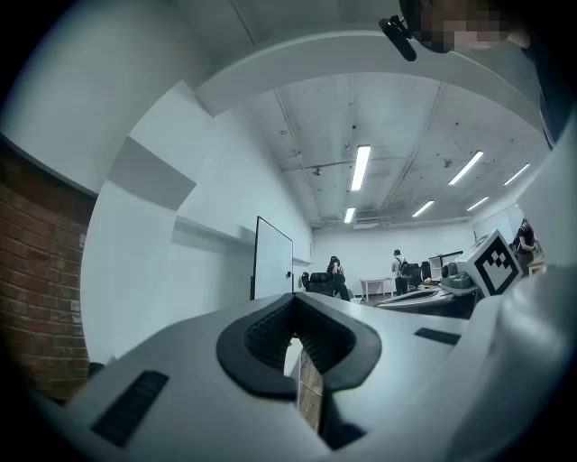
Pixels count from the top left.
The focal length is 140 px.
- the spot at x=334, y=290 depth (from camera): 2.2 m
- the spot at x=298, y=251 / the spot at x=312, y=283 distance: 1.1 m
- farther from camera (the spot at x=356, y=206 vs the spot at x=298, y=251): The spot at x=356, y=206
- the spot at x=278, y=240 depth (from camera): 1.7 m
